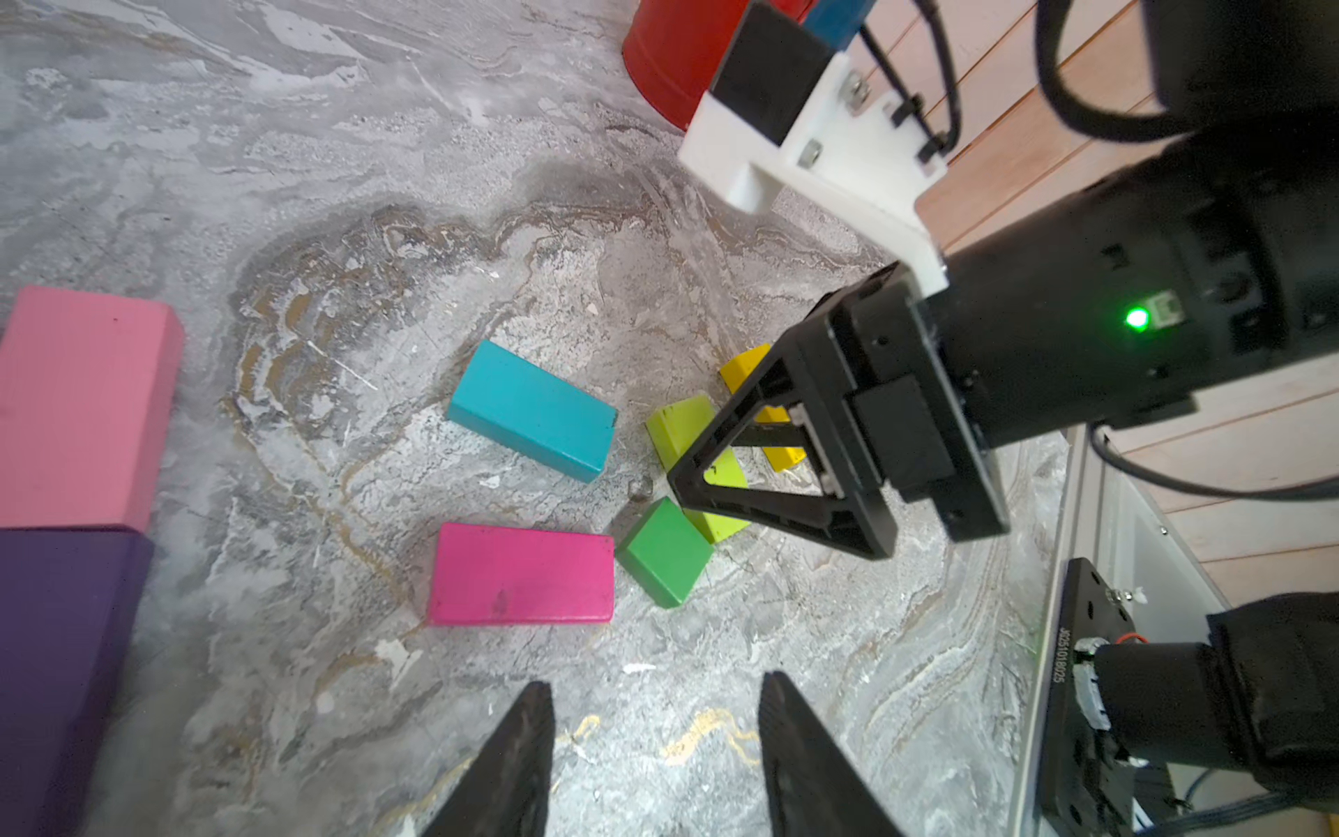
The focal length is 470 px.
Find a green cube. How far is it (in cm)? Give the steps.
Position in the image: (662, 553)
Endpoints: (638, 523), (694, 584)
Size in pixels = √((694 − 638)² + (584 − 523)²) = 83 px
Actual size ≈ 3.2 cm
Depth = focal length × actual size / size in pixels = 470 × 3.2 / 83 = 18.1 cm
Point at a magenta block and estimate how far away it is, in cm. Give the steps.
Position in the image: (509, 577)
Endpoints: (434, 573), (614, 579)
Size in pixels = √((614 − 434)² + (579 − 573)²) = 180 px
Actual size ≈ 5.8 cm
Depth = focal length × actual size / size in pixels = 470 × 5.8 / 180 = 15.1 cm
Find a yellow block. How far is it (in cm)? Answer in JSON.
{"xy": [783, 460], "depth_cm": 23.9}
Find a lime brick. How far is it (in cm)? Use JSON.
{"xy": [676, 423], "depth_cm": 20.6}
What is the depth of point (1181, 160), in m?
0.108
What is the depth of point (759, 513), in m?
0.174
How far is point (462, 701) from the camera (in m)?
0.147
